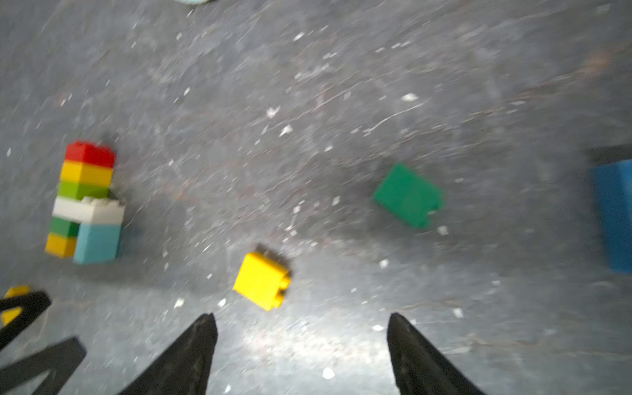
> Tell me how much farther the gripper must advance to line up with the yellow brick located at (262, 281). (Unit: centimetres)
7.9cm
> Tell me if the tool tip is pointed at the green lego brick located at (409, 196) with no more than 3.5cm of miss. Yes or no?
No
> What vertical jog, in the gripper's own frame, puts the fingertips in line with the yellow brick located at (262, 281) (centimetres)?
Down: 5.9cm
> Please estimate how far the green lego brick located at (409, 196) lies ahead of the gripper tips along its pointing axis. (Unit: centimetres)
8.9cm
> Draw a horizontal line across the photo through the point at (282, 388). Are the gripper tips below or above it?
Above
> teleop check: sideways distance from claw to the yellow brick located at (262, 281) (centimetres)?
Left: 3.8cm
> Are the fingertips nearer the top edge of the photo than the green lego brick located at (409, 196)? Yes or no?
No
